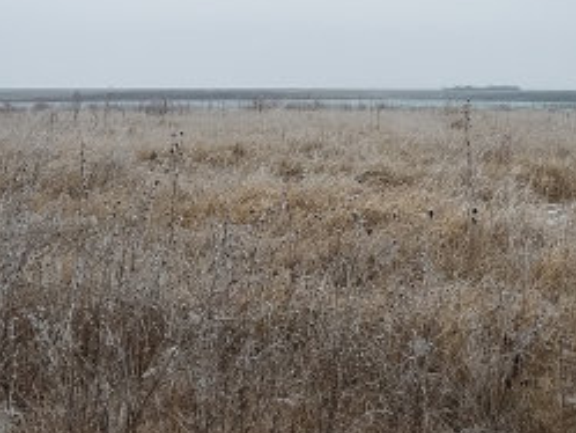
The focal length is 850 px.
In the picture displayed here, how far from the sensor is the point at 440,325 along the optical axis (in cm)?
432

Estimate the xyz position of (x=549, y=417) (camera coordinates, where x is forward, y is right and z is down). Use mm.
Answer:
(3326, 1034, 795)

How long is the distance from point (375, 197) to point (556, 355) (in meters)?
4.52

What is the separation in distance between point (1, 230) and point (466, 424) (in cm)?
290

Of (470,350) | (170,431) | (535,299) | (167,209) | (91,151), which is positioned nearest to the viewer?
(170,431)

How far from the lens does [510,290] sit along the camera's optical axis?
16.6 feet

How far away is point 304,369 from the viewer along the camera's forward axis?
350 cm

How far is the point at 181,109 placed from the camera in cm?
3251

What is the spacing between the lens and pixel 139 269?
4.83 m

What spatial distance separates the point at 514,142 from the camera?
14.7 metres

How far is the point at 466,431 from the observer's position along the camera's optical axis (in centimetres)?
305

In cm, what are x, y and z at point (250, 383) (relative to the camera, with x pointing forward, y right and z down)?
(322, -14, 63)

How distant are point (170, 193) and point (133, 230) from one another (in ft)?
9.78

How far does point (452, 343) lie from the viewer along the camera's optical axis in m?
4.12

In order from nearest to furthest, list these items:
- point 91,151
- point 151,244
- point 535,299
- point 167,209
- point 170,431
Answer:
point 170,431 → point 535,299 → point 151,244 → point 167,209 → point 91,151

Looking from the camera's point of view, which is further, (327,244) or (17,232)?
(327,244)

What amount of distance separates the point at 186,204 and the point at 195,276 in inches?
129

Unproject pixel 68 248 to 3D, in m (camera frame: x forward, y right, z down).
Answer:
(5.86, -1.51, 0.22)

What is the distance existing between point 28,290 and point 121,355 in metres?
1.74

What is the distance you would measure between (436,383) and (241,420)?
1062 mm

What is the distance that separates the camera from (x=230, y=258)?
15.9 ft

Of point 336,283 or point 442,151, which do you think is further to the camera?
point 442,151

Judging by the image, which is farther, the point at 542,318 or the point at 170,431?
the point at 542,318
